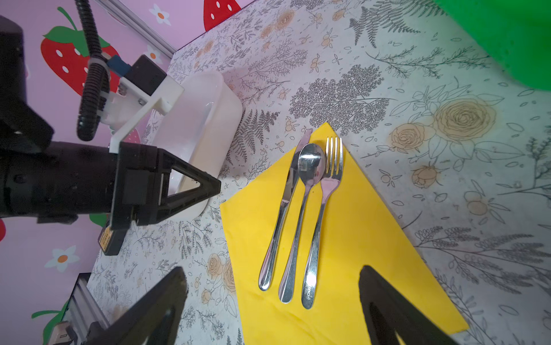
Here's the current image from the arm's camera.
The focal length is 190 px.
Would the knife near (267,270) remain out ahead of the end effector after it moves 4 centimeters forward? Yes.
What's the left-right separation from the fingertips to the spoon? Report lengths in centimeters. Roughly 4.8 centimeters to the right for the spoon.
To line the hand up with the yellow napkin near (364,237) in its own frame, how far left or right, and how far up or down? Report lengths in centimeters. Shift 8.8 centimeters to the right and 4.8 centimeters down.
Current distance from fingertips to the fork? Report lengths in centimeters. approx 14.4 centimeters
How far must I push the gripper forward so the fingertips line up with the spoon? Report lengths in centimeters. The spoon is 13.7 centimeters ahead.
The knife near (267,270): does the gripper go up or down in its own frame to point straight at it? In the gripper's own frame, pointing straight at the knife near (267,270) requires the gripper to move down.
